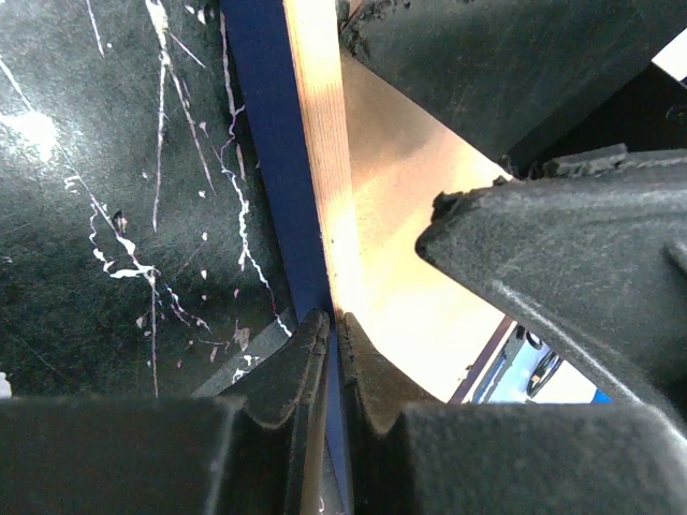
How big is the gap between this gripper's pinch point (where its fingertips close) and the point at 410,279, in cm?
7.4

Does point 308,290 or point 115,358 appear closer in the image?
point 115,358

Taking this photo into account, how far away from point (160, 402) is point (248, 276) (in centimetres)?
10.1

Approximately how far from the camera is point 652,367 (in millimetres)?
89

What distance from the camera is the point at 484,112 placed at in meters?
0.134

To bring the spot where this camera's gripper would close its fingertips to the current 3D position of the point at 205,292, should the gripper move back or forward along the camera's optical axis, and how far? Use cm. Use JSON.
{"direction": "back", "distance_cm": 2.7}

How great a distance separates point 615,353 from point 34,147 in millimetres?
108

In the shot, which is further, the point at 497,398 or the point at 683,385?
the point at 497,398

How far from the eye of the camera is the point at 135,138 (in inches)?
3.60

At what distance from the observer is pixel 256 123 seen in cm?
11.3

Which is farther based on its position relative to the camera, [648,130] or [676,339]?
[648,130]

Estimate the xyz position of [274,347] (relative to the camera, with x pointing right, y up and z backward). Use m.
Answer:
(-0.024, -0.030, -0.157)

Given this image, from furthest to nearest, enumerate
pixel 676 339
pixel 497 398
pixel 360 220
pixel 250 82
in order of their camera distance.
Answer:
pixel 497 398
pixel 360 220
pixel 250 82
pixel 676 339

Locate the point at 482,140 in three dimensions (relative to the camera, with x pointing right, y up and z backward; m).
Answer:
(0.042, 0.036, -0.141)

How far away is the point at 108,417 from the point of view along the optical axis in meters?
0.033

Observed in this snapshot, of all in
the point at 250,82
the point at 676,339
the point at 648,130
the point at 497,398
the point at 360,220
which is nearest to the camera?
the point at 676,339

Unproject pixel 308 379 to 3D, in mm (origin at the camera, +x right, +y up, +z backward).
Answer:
(-7, -24, -90)

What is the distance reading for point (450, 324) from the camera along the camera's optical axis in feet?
0.965

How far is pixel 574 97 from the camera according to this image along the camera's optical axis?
0.136 metres

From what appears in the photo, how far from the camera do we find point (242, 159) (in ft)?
0.379

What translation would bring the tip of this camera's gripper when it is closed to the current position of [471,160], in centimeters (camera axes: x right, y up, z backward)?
(6.3, 6.4, -6.4)

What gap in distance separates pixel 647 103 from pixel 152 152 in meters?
0.132

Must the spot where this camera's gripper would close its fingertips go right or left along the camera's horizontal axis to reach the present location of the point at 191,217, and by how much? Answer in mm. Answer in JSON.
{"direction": "left", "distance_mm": 32}

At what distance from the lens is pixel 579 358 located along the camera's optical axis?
0.078 m

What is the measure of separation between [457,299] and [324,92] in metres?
0.208

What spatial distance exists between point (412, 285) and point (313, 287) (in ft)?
0.293

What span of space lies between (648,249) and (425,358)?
0.754ft
